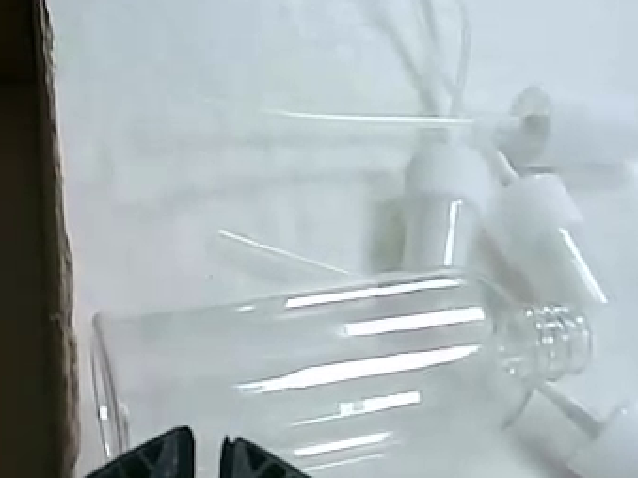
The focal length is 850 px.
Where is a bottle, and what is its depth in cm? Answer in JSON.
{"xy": [360, 371], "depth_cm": 21.6}
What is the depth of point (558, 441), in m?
0.215
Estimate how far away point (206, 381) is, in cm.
20.8
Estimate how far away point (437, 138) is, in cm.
26.2
